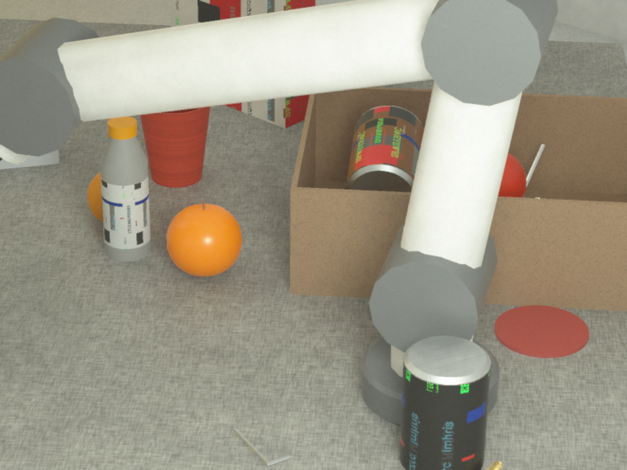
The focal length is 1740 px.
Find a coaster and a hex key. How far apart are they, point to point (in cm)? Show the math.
Coaster: at (541, 331), depth ≈ 171.4 cm
Hex key: at (258, 453), depth ≈ 153.1 cm
Offset across the image ≈ 28.9 cm
Depth offset = 171.4 - 153.1 = 18.3 cm
Total distance = sqrt(offset across the image^2 + depth offset^2) = sqrt(28.9^2 + 18.3^2) = 34.2 cm
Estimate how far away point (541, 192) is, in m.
1.981
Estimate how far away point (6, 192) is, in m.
1.973
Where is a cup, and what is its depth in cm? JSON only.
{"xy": [176, 145], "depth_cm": 195.4}
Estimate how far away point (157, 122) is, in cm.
194.0
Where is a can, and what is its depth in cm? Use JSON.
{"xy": [385, 150], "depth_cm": 175.3}
